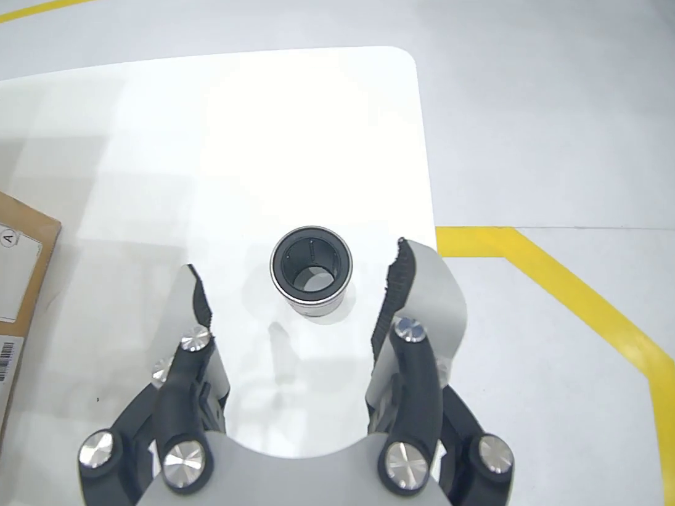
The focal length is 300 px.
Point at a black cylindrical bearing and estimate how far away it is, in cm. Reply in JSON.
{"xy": [309, 254], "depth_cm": 21.0}
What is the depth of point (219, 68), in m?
0.325
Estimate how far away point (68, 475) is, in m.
0.216
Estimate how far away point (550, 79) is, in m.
1.033
